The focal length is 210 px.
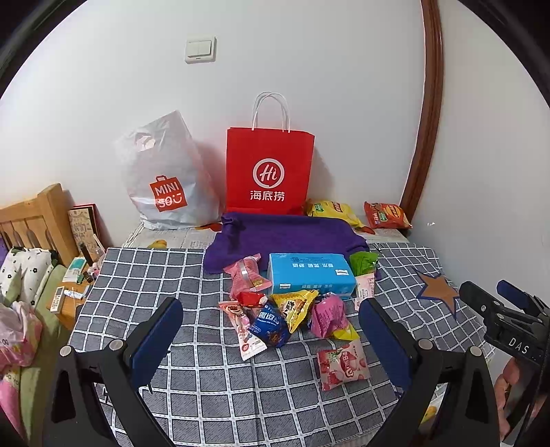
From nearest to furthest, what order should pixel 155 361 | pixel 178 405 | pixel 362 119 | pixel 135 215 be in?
pixel 155 361
pixel 178 405
pixel 362 119
pixel 135 215

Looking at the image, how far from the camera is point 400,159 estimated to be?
65.3cm

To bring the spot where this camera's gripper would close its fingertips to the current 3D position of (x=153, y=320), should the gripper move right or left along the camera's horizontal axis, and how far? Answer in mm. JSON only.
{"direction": "left", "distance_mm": 51}

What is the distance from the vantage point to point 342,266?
15.12 inches

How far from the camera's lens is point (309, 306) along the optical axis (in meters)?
0.297

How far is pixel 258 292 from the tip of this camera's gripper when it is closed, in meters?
0.221

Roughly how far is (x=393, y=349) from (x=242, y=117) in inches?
24.89

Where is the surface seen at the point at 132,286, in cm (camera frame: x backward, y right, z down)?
(-35.7, -28.2, 9.8)

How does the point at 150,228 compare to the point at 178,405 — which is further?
the point at 150,228

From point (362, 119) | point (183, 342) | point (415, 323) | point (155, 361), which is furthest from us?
point (362, 119)

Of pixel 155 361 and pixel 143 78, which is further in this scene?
pixel 143 78

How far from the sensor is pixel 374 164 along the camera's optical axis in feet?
2.176

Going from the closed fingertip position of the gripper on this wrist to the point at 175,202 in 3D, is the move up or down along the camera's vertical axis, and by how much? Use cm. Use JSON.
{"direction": "up", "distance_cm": 13.1}

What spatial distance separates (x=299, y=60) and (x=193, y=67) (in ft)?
1.002

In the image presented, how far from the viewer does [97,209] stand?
63.3cm

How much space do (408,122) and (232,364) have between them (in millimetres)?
877

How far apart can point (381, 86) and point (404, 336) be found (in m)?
0.758

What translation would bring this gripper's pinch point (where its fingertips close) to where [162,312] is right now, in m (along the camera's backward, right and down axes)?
(0.046, -0.050, -0.001)

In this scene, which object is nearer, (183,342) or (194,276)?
(183,342)

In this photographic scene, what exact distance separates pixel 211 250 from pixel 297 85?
0.515 meters

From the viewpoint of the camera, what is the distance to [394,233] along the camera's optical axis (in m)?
0.659

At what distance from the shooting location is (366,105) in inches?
21.15

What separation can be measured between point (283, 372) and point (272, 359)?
0.025 meters

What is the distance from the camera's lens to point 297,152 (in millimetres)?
519

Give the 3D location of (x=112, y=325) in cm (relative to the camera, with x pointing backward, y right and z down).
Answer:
(-26.4, -27.1, 14.9)

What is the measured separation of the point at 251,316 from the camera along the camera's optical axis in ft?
1.113

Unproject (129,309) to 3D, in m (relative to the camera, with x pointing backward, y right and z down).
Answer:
(-0.308, -0.258, 0.130)
